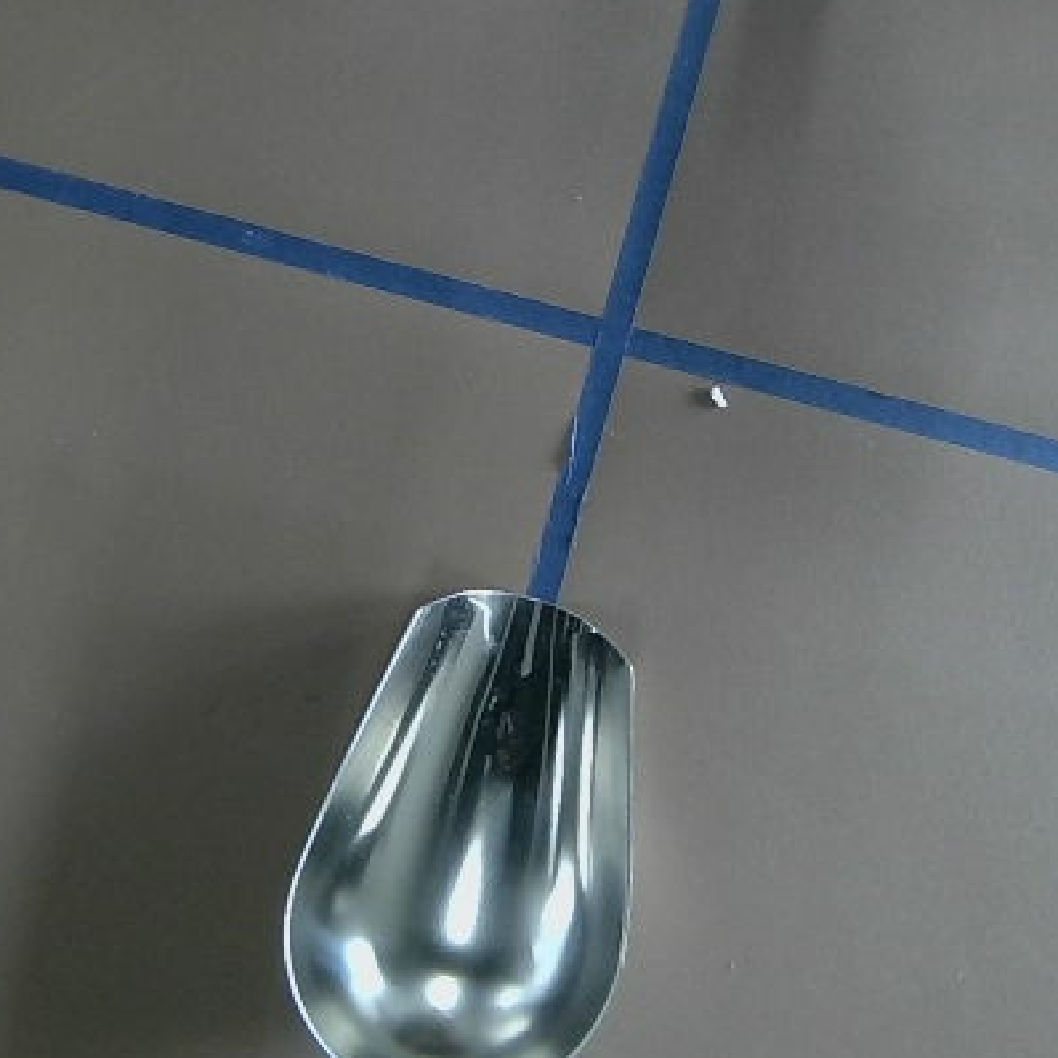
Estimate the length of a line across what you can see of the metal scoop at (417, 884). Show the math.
True size ≈ 9.9 cm
Endpoints: (294, 883), (629, 887)
Size in pixels = sqrt((629 - 294)^2 + (887 - 883)^2) = 335 px
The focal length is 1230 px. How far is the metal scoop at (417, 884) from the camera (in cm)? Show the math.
Depth = focal length * true size / size in pixels = 1230 * 9.9 / 335 = 36.3 cm
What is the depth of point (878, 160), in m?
0.409
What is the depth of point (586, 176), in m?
0.406
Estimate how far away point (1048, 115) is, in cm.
41.1
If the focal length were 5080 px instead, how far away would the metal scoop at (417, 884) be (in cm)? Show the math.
Depth = focal length * true size / size in pixels = 5080 * 9.9 / 335 = 150.1 cm
